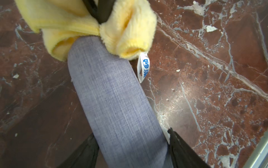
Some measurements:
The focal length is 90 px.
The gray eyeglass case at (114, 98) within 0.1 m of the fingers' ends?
Yes.
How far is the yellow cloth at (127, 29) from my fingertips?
It measures 9.1 cm.
